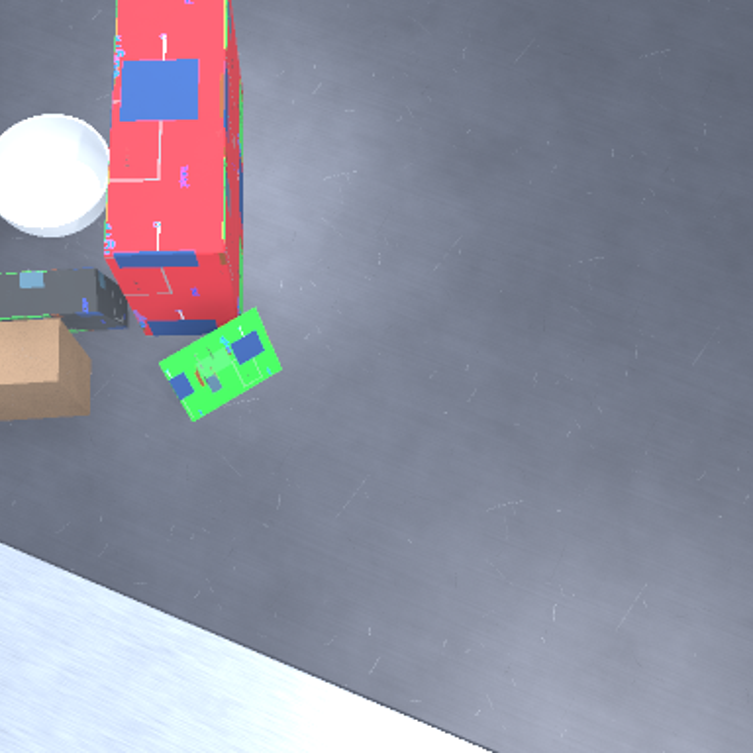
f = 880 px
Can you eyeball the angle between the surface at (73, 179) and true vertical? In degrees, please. 90
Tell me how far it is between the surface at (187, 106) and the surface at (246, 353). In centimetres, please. 16.7
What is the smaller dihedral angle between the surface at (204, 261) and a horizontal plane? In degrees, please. 88
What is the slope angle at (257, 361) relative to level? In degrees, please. 61
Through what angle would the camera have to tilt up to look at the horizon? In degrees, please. 72
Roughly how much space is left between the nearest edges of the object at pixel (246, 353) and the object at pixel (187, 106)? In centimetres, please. 0.8
